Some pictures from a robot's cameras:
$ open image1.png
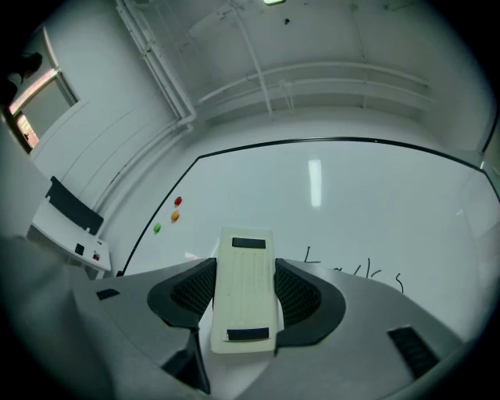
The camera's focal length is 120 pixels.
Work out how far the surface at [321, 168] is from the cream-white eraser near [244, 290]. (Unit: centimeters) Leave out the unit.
23.1

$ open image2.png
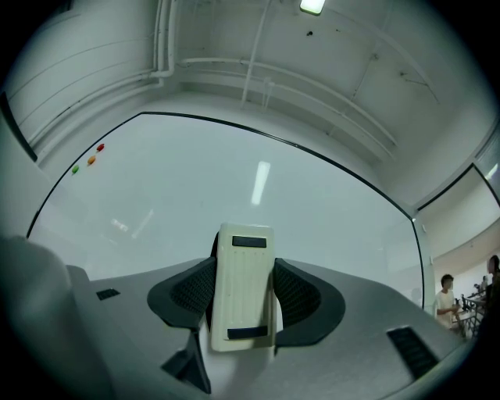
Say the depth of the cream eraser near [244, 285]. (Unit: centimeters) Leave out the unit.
8.5

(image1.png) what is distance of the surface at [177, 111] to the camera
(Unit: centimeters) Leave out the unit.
136.4

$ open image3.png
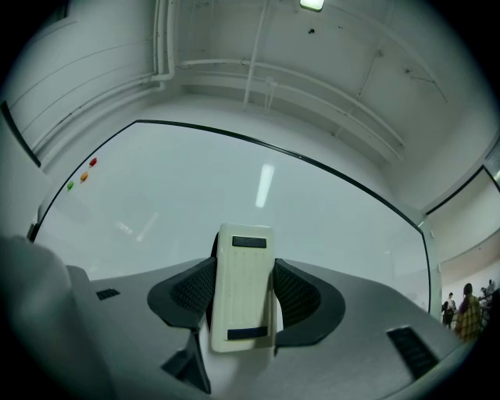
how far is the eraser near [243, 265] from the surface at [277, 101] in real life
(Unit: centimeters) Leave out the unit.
204.6

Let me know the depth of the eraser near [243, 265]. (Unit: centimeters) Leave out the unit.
9.0

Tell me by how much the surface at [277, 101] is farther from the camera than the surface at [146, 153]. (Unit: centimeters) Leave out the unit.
119.8

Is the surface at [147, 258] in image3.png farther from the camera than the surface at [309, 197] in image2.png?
No

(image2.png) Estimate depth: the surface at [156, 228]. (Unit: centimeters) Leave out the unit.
12.4

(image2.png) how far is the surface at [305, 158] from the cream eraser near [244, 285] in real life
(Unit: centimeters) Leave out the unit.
27.3

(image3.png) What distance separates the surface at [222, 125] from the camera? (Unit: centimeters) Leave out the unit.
100.2

